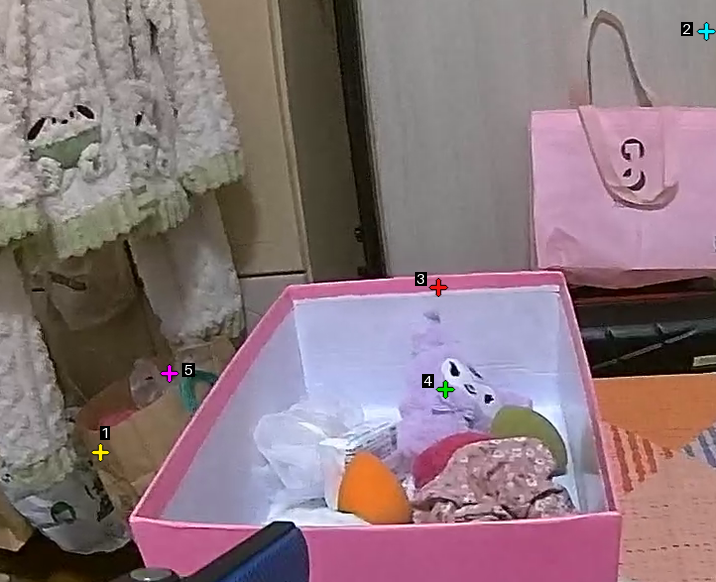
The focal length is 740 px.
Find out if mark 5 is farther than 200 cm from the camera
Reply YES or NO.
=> NO.
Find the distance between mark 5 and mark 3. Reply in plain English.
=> It comes to 87 cm.
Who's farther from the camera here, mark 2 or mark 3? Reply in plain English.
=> That's mark 2.
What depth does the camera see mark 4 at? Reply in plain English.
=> 49 cm, roughly.
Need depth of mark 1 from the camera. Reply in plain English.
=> About 112 cm from the camera.
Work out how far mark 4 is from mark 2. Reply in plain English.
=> They're about 85 cm apart.
